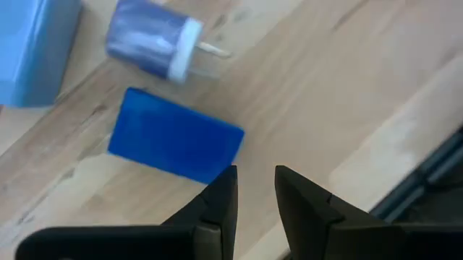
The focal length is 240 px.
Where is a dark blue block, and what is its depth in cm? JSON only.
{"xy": [176, 135], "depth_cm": 12.3}
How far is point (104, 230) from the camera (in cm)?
3.6
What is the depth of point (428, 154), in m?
0.169
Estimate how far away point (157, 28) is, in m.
0.101
